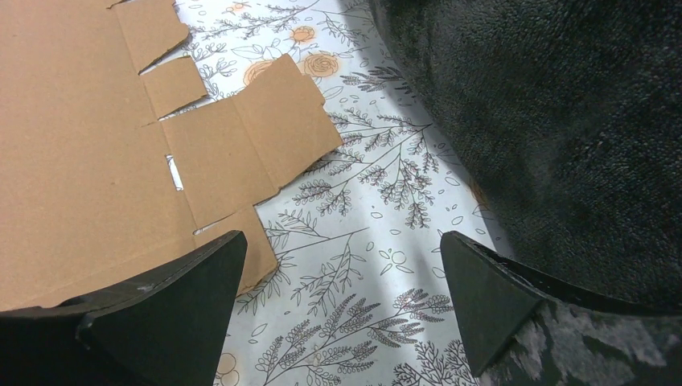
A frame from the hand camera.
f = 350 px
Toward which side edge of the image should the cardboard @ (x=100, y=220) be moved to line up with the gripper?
right
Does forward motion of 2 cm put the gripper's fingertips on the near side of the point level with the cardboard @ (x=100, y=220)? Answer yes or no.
yes
